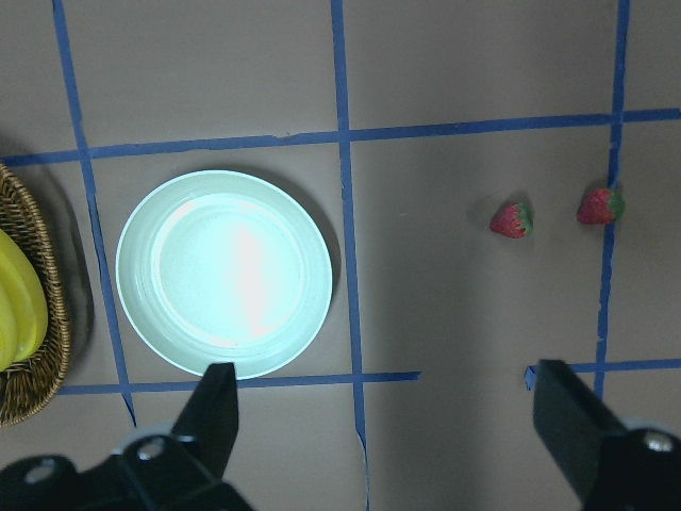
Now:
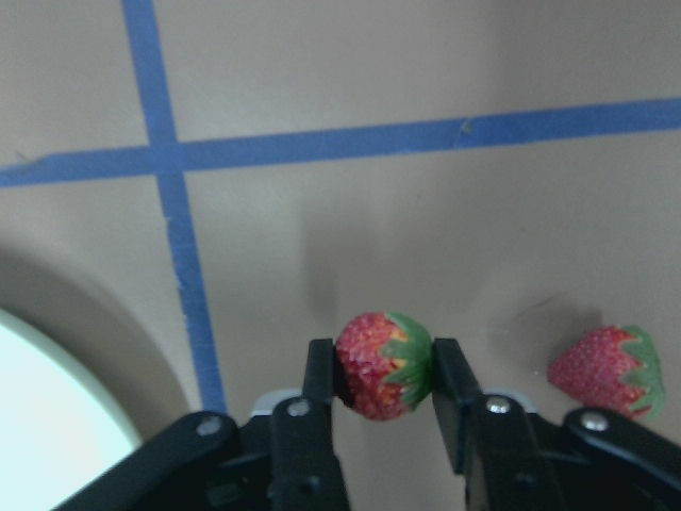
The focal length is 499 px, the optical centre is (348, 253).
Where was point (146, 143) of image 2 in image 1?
[336, 129]
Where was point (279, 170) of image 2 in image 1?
[386, 141]
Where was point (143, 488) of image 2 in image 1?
on the gripper
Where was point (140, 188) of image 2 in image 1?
[332, 148]
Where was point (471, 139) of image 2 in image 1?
[459, 131]
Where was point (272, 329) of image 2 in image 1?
[378, 207]
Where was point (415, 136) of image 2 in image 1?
[438, 129]
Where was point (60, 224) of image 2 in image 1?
[298, 161]
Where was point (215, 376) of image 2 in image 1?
[353, 228]
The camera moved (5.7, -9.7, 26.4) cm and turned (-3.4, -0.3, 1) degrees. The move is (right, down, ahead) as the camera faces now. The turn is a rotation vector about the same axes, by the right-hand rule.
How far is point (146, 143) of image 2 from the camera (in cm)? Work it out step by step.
Match in image 1: (336, 129)
Lens distortion: small
Without the rotation = (336, 129) rotated by (3.4, 0.3, -1) degrees = (336, 97)
Parallax in x = 336 − 146 = 190 px
Pixels from centre = 336 − 348 = -12 px
Depth = (focal length × move right − pixels from centre × move ahead) ÷ parallax = (499 × 5.7 − (-12) × 26.4) ÷ 190 = (2844.3 − (-316.8)) ÷ 190 = 3161.1 ÷ 190 = 16.6 cm
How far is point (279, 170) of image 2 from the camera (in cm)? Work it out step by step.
Match in image 1: (386, 141)
Lens distortion: small
Without the rotation = (386, 141) rotated by (3.4, 0.3, -1) degrees = (387, 109)
Parallax in x = 387 − 279 = 108 px
Pixels from centre = 387 − 348 = 39 px
Depth = (focal length × move right − pixels from centre × move ahead) ÷ parallax = (499 × 5.7 − 39 × 26.4) ÷ 108 = (2844.3 − 1029.6) ÷ 108 = 1814.7 ÷ 108 = 16.8 cm
